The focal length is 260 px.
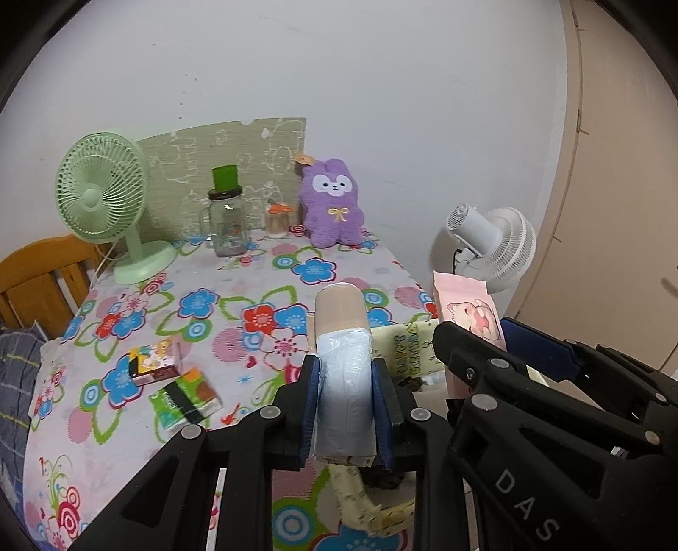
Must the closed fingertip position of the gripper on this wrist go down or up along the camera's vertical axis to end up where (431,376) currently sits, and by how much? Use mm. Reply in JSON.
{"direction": "down", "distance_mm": 57}

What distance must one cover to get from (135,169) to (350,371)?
1.527 ft

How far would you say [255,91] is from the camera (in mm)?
433

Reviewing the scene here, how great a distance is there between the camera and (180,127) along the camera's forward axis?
0.422 meters

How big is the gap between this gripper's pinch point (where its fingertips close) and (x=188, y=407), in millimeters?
200

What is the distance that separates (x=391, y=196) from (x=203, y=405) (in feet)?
2.244

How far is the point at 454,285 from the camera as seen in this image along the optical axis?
14.0 centimetres

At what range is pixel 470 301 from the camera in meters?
0.134

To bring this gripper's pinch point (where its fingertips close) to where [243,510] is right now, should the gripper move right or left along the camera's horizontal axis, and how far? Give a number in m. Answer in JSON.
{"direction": "left", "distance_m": 0.021}

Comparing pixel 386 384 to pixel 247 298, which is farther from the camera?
pixel 247 298

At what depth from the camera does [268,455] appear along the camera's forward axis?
0.064 meters

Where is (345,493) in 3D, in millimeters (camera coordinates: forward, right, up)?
(123, 2, -117)

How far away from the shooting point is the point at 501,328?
128mm

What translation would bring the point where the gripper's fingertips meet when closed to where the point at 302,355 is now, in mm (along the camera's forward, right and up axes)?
(193, -49, -40)

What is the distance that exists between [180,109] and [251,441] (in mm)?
668

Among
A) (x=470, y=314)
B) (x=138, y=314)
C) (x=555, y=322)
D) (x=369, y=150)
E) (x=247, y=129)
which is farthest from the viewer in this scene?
(x=555, y=322)

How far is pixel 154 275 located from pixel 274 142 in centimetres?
40.5

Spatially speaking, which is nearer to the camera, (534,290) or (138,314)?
(138,314)

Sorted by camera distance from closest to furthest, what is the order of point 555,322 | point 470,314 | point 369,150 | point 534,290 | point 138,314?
point 470,314
point 138,314
point 369,150
point 555,322
point 534,290

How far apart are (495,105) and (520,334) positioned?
0.897m

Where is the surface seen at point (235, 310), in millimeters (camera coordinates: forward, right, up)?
(383, -166, -22)

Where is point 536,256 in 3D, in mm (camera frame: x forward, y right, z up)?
(960, 909, 185)

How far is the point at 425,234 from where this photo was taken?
81.4 cm

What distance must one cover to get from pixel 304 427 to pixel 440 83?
0.825 m

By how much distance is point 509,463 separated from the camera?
0.037 m

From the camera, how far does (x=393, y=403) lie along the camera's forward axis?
0.084m

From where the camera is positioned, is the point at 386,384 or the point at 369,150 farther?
the point at 369,150
